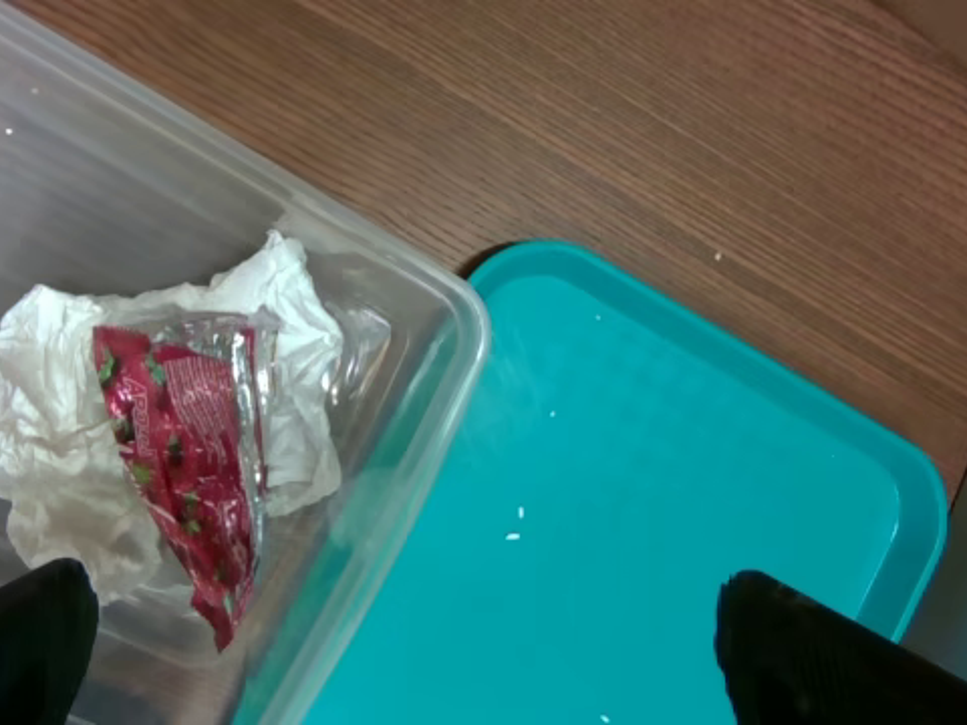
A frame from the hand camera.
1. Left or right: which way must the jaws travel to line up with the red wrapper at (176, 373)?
Left.
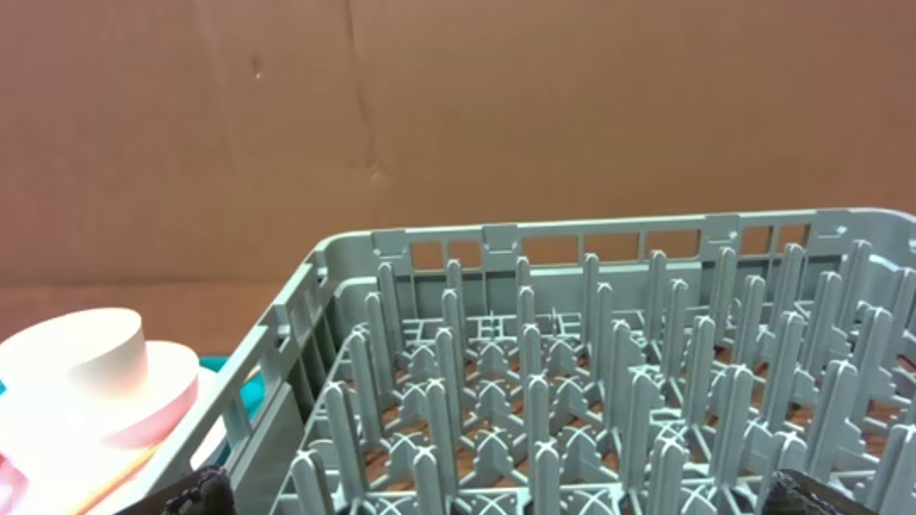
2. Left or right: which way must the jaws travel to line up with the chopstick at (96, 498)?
Left.
